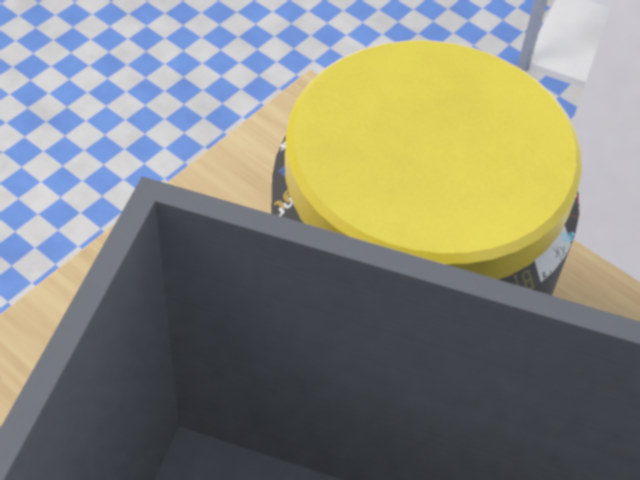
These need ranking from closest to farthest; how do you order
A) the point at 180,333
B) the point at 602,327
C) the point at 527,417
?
the point at 602,327
the point at 527,417
the point at 180,333

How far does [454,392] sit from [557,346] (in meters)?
0.040

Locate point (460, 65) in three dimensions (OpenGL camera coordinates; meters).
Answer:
(0.041, 0.051, -0.329)

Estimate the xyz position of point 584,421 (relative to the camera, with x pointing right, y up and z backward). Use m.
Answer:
(0.068, -0.046, -0.289)

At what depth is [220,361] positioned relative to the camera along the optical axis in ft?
1.069

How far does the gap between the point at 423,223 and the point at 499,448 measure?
6.9 cm

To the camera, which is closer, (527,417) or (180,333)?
(527,417)

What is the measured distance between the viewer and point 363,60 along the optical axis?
32.8 cm

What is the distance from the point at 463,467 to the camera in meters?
0.328

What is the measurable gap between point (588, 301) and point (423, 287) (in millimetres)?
161

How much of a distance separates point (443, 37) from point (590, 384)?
1572 millimetres

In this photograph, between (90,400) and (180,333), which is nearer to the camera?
(90,400)

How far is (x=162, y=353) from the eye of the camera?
0.322 meters

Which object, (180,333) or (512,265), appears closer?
(512,265)

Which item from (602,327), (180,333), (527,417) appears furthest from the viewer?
(180,333)

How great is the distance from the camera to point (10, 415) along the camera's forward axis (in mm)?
238

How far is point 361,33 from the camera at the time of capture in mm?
1796

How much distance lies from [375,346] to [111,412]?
70 millimetres

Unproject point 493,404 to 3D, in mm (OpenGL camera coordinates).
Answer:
(45, -43, -297)

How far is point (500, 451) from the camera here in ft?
1.031

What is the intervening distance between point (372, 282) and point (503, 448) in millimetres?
73

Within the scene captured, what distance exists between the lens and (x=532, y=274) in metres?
0.307

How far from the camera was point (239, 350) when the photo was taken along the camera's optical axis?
317 mm
